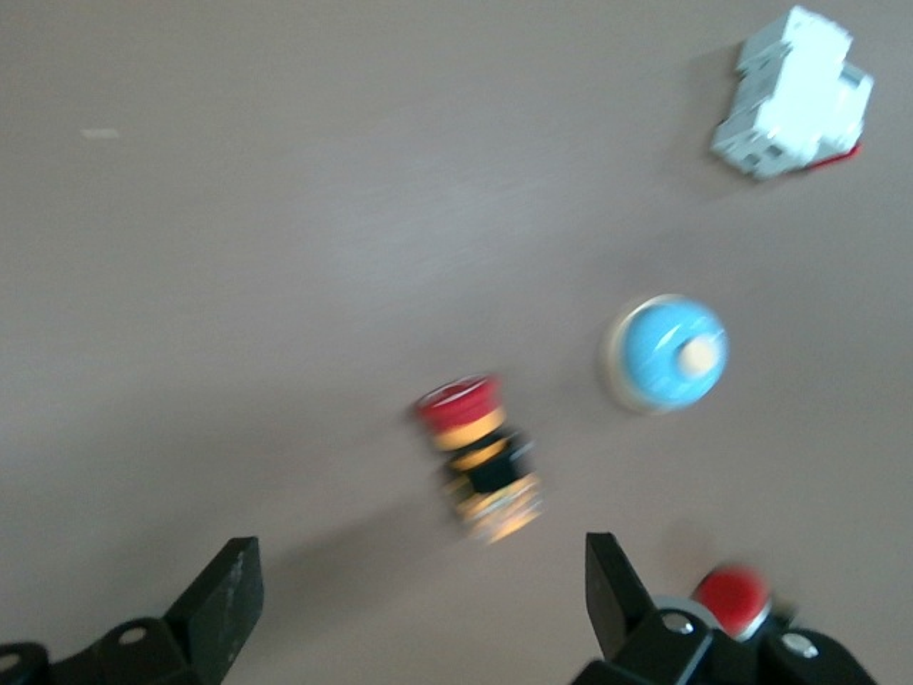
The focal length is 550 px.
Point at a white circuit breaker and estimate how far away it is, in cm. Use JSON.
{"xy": [801, 100], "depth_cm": 30.6}
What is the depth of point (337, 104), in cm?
27.6
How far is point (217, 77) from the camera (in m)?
0.262
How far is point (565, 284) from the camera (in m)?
0.310
